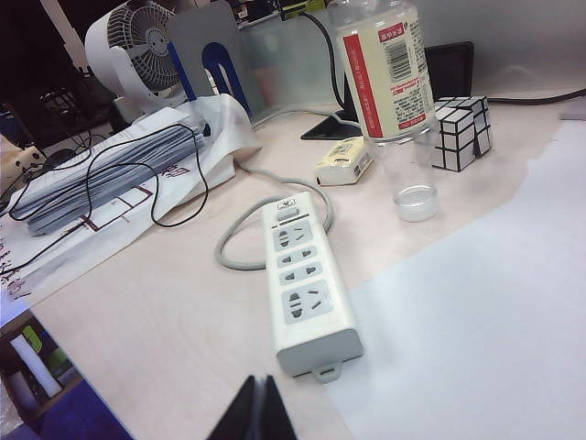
(1) open gripper how much for the power strip, in cm? Round it.
Solution: 5
(2) Find the depth of the power strip. I need it in cm. Round it.
Solution: 31
(3) I'm trying to tell which is farther from the camera, the desk fan or the button.
Solution: desk fan
